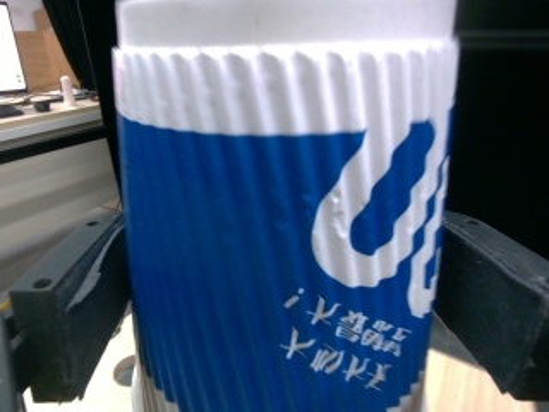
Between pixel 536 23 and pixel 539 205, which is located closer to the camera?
pixel 536 23

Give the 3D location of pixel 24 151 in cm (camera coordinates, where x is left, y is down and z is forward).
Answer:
(74.0, -16.0, 103.6)

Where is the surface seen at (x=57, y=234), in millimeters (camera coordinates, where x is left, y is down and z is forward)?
(991, 130, 1613)

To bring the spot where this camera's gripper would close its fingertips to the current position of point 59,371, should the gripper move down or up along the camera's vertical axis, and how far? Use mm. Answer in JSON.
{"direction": "down", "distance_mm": 23}

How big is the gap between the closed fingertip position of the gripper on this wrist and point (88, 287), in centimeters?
5.7

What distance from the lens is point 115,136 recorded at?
1295 mm

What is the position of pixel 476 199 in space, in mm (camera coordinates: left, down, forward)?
(-543, -16, 1058)

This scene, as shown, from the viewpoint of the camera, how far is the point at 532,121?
37.07 inches

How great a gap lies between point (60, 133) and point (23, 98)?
73.2 cm

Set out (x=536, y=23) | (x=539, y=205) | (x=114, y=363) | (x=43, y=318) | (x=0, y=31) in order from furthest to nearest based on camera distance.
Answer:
(x=0, y=31) → (x=539, y=205) → (x=536, y=23) → (x=114, y=363) → (x=43, y=318)

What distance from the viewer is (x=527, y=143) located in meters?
0.961

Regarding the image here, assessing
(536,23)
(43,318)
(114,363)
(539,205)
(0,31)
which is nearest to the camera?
(43,318)

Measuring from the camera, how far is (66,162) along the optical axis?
62.33 inches

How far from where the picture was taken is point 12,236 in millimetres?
1433

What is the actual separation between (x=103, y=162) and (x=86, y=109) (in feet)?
1.028

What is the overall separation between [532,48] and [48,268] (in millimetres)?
1097

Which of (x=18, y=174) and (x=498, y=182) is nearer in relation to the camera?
(x=498, y=182)

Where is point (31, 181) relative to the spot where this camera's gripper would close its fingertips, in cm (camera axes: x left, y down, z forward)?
(100.9, -11.1, 134.5)

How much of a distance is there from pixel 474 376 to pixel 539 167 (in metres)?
0.698

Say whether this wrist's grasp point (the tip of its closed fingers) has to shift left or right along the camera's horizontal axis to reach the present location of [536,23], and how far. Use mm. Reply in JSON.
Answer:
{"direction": "right", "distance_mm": 579}

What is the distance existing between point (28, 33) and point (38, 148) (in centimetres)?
194.3

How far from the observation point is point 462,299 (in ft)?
0.280

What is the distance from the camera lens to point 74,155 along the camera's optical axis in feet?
5.303

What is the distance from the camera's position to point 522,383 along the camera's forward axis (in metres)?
0.074

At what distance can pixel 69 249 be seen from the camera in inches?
2.89

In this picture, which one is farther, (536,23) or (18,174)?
(18,174)

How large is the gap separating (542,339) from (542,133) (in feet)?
3.503
